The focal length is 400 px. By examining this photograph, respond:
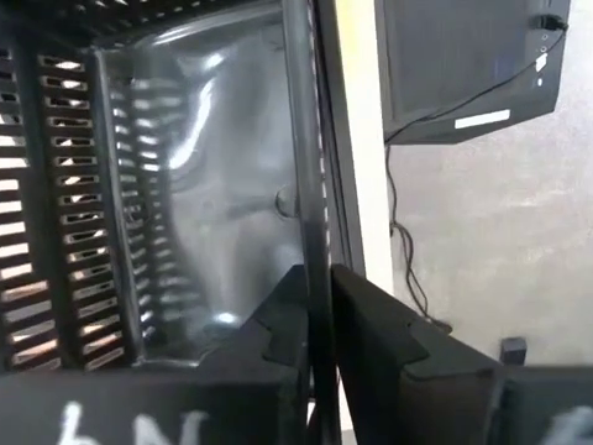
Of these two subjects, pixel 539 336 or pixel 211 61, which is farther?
pixel 539 336

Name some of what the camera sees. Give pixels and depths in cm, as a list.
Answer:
- black basket (309,211): 8.4 cm

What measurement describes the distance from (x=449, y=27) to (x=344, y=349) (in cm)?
50.1

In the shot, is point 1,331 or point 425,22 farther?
point 425,22

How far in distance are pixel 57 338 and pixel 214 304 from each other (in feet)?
0.209

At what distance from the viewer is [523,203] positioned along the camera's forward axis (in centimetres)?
104.5

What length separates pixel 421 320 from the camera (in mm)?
75

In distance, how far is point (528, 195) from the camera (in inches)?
40.81

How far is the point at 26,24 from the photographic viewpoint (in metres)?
0.140

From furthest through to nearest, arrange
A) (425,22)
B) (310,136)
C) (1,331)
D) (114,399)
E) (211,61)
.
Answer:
(425,22) → (211,61) → (1,331) → (310,136) → (114,399)

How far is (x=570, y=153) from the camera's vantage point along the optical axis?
989mm

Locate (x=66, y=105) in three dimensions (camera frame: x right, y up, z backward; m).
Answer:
(-0.094, 0.048, -0.158)

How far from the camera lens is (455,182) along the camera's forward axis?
101.0 centimetres

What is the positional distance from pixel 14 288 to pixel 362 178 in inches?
5.98

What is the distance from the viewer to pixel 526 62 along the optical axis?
0.495 m

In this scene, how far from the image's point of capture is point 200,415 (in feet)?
0.112

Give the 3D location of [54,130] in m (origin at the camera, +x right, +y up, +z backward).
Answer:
(-0.095, 0.036, -0.153)

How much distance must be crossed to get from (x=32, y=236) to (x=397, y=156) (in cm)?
91.4
